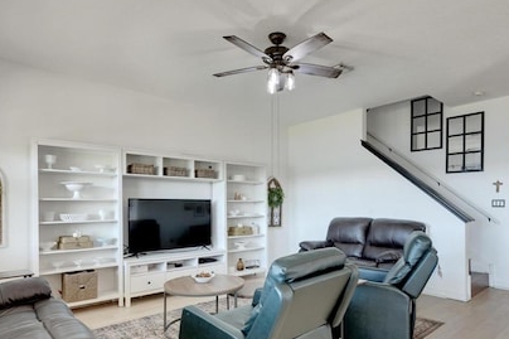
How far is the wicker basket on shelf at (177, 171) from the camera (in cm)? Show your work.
Endpoints: (162, 171), (189, 172)
Real size ~ 38.0 cm
Apparent size = sqrt((189 - 162)**2 + (172 - 171)**2) = 27 px
Focal length ~ 340 px
Depth = focal length * real size / apparent size = 340 * 38.0 / 27 = 478.5 cm
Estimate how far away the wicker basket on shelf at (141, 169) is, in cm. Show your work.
Endpoints: (126, 168), (156, 170)
Real size ~ 40.2 cm
Apparent size = sqrt((156 - 126)**2 + (170 - 168)**2) = 30 px
Depth = focal length * real size / apparent size = 340 * 40.2 / 30 = 455.6 cm
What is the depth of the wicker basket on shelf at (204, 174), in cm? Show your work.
Endpoints: (194, 173), (217, 173)
Real size ~ 36.0 cm
Apparent size = 217 - 194 = 23 px
Depth = focal length * real size / apparent size = 340 * 36.0 / 23 = 532.2 cm
